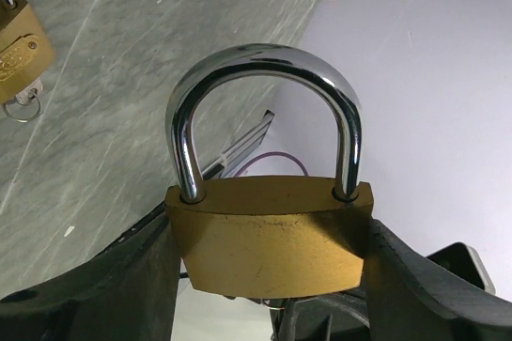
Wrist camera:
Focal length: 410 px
Input: For a 100 millimeters opening, is the brass padlock at (271, 230) narrow enough? Reply YES or NO.
Output: YES
Input: So how far away from us is the brass padlock at (271, 230) in this picture?
Output: about 119 millimeters
